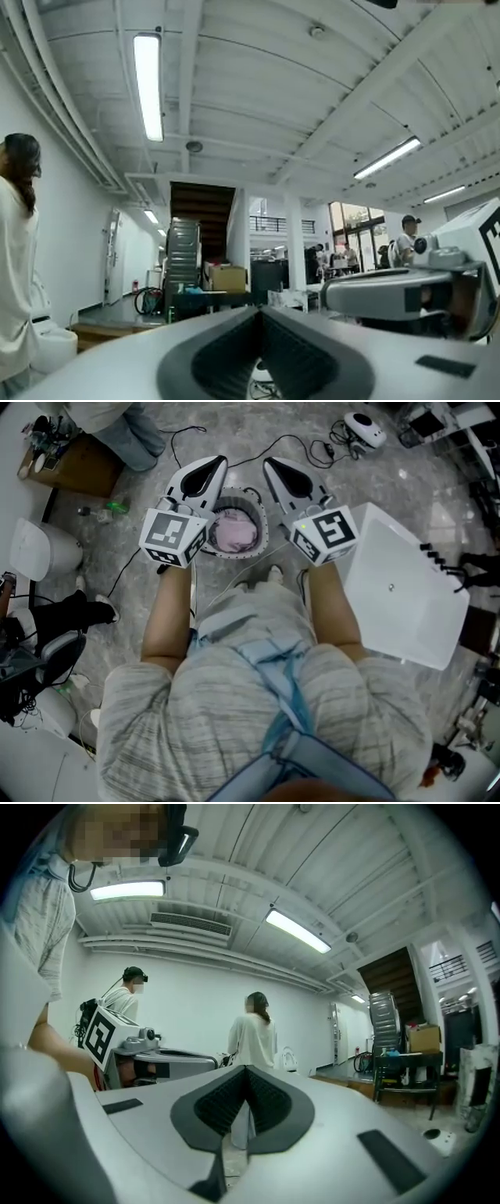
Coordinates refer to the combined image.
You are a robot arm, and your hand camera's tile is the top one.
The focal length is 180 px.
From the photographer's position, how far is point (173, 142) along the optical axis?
251.0 centimetres

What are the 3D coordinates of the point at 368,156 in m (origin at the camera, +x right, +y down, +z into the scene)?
(2.103, -0.827, 2.808)

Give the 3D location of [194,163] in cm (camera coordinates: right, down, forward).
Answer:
(-99.1, -65.9, 309.2)

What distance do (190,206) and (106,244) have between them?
2035 millimetres

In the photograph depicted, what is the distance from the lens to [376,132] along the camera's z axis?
2.254 metres

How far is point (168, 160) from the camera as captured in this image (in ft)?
9.648

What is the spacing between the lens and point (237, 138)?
256.0 cm

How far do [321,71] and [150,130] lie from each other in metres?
1.880

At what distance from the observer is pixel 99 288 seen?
2690 millimetres

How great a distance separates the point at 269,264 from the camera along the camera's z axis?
10.603ft

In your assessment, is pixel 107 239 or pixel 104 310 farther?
pixel 107 239

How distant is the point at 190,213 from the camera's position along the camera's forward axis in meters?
3.901

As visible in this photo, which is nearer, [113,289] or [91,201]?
[91,201]

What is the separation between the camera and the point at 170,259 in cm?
265.9

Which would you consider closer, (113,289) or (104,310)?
(104,310)

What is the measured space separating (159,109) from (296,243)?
2.968 metres

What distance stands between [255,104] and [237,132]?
1.740 ft
